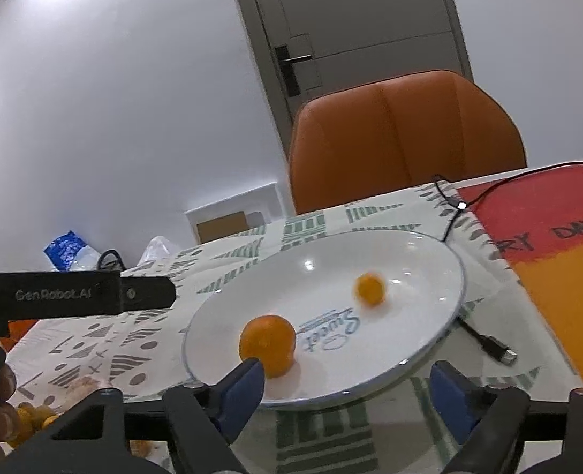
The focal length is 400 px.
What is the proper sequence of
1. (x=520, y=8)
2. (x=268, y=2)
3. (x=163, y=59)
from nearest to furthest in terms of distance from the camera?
(x=520, y=8) < (x=268, y=2) < (x=163, y=59)

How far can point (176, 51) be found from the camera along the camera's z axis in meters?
1.61

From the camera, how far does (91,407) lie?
7.9 cm

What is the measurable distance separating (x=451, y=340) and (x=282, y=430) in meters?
0.12

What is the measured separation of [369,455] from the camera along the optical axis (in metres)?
0.18

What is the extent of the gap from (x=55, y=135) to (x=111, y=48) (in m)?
0.53

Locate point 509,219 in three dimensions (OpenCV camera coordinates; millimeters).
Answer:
(229, -22, 379)

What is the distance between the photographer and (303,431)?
0.706 feet

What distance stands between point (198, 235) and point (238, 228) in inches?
7.84

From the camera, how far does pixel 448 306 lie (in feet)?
0.74

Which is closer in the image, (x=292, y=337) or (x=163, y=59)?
(x=292, y=337)

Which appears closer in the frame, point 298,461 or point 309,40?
point 298,461

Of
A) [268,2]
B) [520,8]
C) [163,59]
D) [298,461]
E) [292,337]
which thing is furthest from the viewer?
[163,59]

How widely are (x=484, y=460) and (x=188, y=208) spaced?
189.7 centimetres

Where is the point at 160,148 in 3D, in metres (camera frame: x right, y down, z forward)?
(-0.619, -0.419, 1.777)

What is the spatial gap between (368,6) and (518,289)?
1.61 meters

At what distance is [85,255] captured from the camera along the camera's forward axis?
1.89m

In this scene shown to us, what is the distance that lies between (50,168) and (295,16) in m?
1.44

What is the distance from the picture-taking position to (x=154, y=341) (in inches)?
14.63

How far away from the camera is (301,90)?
163.6cm

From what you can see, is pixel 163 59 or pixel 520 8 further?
pixel 163 59

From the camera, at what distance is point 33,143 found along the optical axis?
1.80 meters

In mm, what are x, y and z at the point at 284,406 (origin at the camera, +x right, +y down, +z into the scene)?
(-5, 88, 196)
